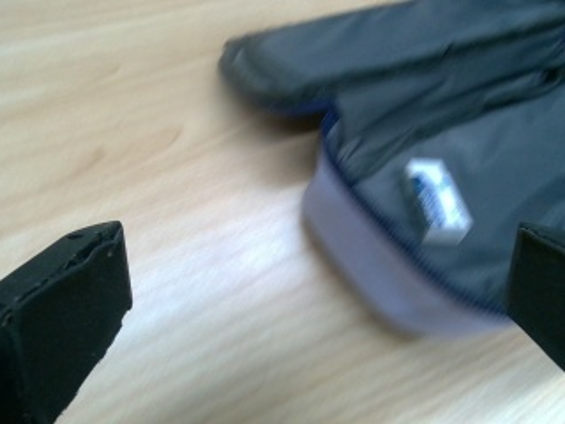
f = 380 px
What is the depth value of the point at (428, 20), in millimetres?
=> Around 224mm
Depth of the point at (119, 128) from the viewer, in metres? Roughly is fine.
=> Around 0.21m
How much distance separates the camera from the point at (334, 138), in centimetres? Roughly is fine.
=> Around 18cm
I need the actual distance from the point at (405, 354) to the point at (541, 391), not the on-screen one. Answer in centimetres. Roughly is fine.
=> Around 6cm
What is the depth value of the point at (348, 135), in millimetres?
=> Around 193mm
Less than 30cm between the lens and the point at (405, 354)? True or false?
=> True
